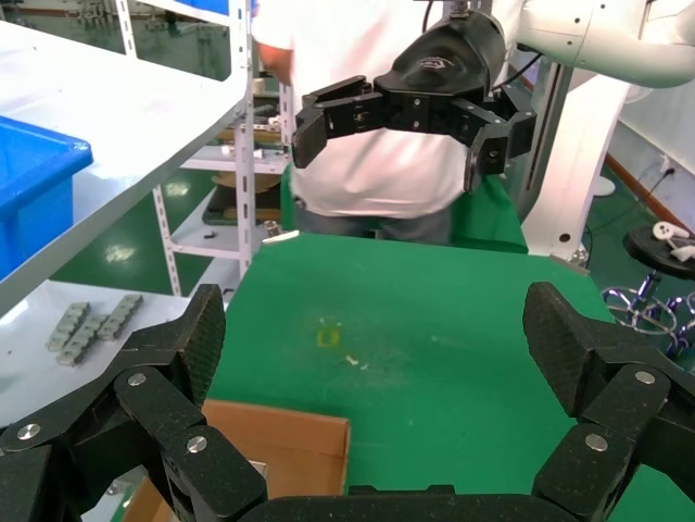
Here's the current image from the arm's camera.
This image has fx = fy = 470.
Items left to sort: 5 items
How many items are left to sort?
5 items
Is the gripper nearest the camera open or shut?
It is open, with its fingers spread wide apart.
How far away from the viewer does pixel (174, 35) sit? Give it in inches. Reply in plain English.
The camera sees pixel (174, 35) at a depth of 186.9 inches.
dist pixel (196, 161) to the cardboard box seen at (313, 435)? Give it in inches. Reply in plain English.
The direct distance between pixel (196, 161) and the cardboard box seen at (313, 435) works out to 47.4 inches.
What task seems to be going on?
The task isn't clear, but two robot grippers are held over a nearly bare green table.
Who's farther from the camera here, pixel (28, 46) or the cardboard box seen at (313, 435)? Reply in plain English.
When pixel (28, 46) and the cardboard box seen at (313, 435) are compared by camera distance, the farther is pixel (28, 46).
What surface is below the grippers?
A green tabletop
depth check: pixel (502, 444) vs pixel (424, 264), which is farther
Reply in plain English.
Depth comparison of pixel (502, 444) and pixel (424, 264): the farther is pixel (424, 264).
